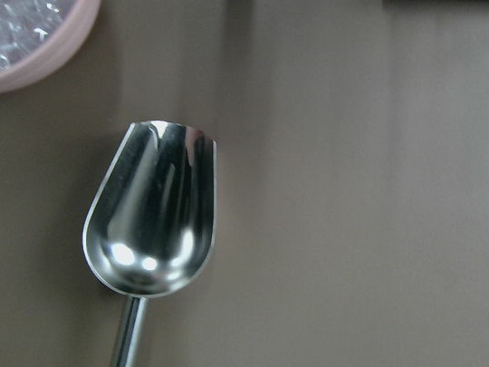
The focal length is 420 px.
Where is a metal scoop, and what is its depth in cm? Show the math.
Pixel: (148, 226)
Endpoints: (84, 245), (179, 288)
Apparent span = √((179 - 84)² + (288 - 245)²) = 104 px
Real span ≈ 8.2 cm
Depth = focal length × real span / apparent span = 420 × 8.2 / 104 = 33.1 cm
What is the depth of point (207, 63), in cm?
37.2
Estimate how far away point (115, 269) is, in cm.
32.6
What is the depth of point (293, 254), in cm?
38.0
